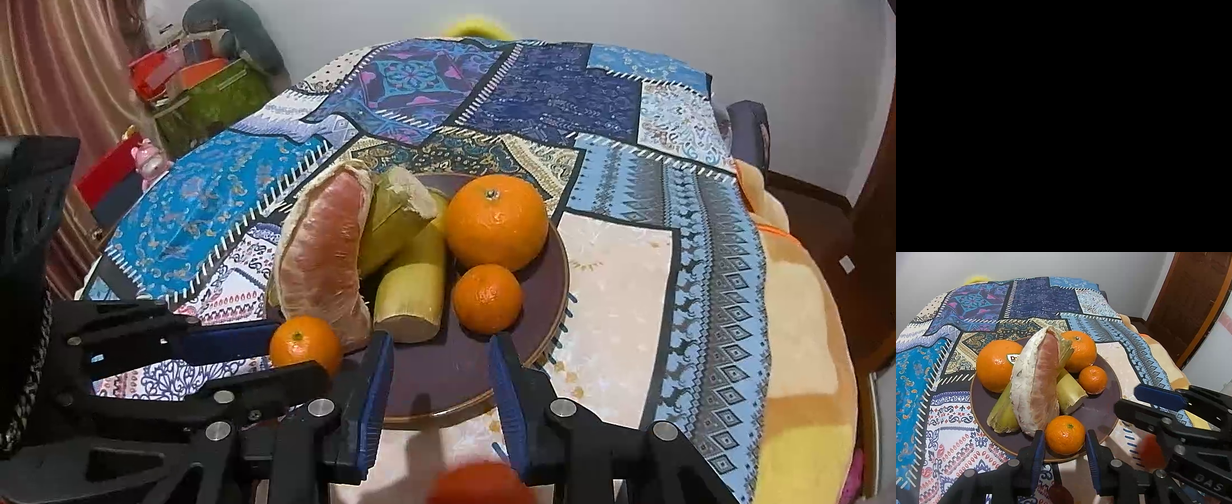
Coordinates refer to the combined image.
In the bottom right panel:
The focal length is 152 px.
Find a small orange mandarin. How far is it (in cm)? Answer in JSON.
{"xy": [1065, 434], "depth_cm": 10.8}
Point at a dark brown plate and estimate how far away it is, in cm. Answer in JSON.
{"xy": [1100, 409], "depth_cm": 18.4}
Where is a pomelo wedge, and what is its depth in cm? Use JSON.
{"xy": [1039, 382], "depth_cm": 11.1}
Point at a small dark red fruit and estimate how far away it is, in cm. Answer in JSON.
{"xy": [1061, 492], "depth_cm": 12.2}
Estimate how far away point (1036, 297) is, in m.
0.368
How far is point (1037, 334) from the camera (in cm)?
10.8
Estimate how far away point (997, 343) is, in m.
0.151
